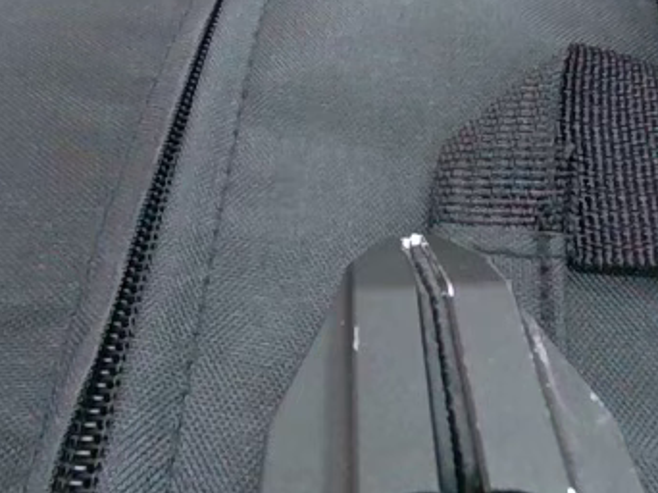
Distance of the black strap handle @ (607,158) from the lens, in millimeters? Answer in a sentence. From where the picture was taken, the black strap handle @ (607,158) is about 113 mm away.
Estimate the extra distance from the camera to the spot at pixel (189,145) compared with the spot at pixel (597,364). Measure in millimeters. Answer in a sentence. Depth-wise, the spot at pixel (189,145) exceeds the spot at pixel (597,364) by 24 mm.
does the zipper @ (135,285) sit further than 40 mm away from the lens Yes
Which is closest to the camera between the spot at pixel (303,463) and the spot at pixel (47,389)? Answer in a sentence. Between the spot at pixel (47,389) and the spot at pixel (303,463), the nearer to the camera turns out to be the spot at pixel (303,463).
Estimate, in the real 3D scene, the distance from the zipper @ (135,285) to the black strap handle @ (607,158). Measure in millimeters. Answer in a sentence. Going straight from the zipper @ (135,285) to the black strap handle @ (607,158) covers 71 mm.
